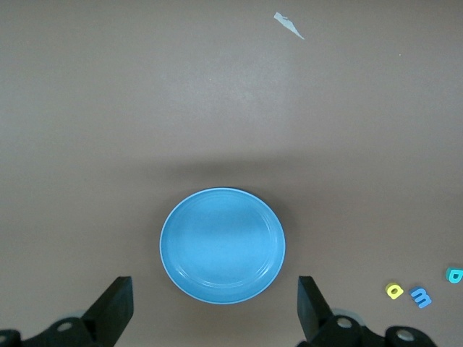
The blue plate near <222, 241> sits 29.7 cm from the gripper's fingertips.
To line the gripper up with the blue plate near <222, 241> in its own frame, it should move 0.9 cm to the left and 7.0 cm down.
